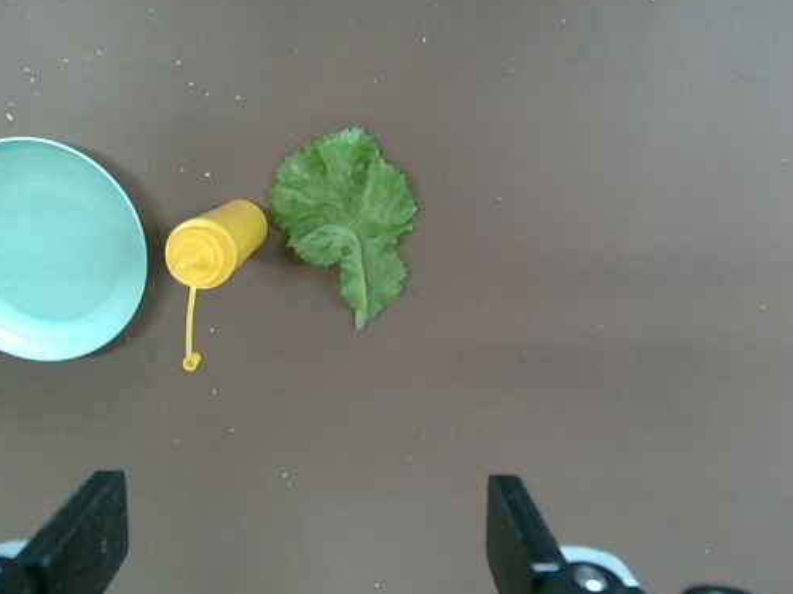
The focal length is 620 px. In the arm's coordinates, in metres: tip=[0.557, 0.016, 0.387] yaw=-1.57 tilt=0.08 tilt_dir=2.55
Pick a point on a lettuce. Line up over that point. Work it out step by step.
Lettuce: pixel (349, 217)
Going straight down, the gripper lands at: (356, 253)
Gap right in the picture ≈ -0.005 m
Gap up in the picture ≈ 0.030 m
Picture right, in the arm's axes = (cos(yaw), sin(yaw)) = (cos(-1.57), sin(-1.57)) = (0.001, -1.000)
Picture up, in the arm's axes = (-sin(yaw), cos(yaw)) = (1.000, 0.001)
Move = gap right × picture right + gap up × picture up = -0.005 × (0.001, -1.000) + 0.030 × (1.000, 0.001) = (0.030, 0.005) m
Target = tip + move = (0.557, 0.016) + (0.030, 0.005) = (0.587, 0.021) m
Length of the move = √(0.030² + 0.005²) = 0.030 m
Lined up before moving (within 0.02 m)? 0.030 ≥ 0.02, so no
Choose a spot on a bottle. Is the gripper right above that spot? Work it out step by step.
Bottle: pixel (214, 246)
Going straight down, the gripper lands at: (356, 253)
Gap right in the picture ≈ -0.087 m
Gap up in the picture ≈ 0.027 m
Picture right, in the arm's axes = (cos(yaw), sin(yaw)) = (cos(-1.57), sin(-1.57)) = (0.001, -1.000)
Picture up, in the arm's axes = (-sin(yaw), cos(yaw)) = (1.000, 0.001)
Move = gap right × picture right + gap up × picture up = -0.087 × (0.001, -1.000) + 0.027 × (1.000, 0.001) = (0.027, 0.087) m
Target = tip + move = (0.557, 0.016) + (0.027, 0.087) = (0.584, 0.103) m
Length of the move = √(0.027² + 0.087²) = 0.091 m
Lined up (within 0.02 m)? 0.091 ≥ 0.02, so no
